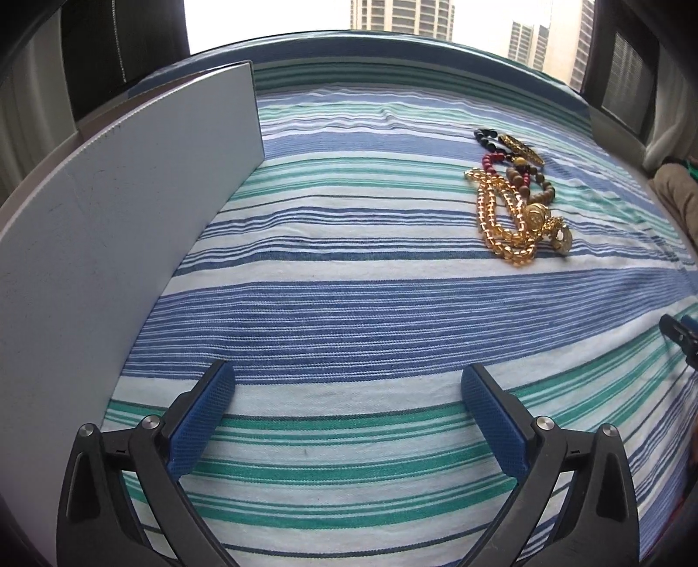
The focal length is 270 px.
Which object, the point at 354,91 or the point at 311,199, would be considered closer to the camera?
the point at 311,199

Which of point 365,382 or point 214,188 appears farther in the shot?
point 214,188

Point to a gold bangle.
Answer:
[521, 148]

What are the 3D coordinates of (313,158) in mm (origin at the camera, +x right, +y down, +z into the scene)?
(-30, -118, 222)

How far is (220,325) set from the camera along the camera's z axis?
12.3cm

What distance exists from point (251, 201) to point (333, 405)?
15.4 cm

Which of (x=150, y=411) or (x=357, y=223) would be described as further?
(x=357, y=223)

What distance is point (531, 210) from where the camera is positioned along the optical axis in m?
0.165

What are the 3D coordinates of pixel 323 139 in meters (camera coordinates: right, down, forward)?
(-0.024, -0.155, 0.248)

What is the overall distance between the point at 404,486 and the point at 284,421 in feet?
0.181

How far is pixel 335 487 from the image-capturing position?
0.271 feet

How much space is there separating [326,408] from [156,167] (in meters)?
0.149

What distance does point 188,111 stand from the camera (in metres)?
0.115

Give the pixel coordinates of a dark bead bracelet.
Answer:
(487, 136)

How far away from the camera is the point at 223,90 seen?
0.137m

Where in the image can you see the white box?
(109, 227)

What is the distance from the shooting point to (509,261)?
0.495 feet

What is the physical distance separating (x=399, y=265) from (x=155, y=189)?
0.145m

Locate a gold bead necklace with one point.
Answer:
(506, 218)

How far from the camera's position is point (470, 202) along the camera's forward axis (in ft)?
0.612

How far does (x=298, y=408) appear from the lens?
4.00 inches
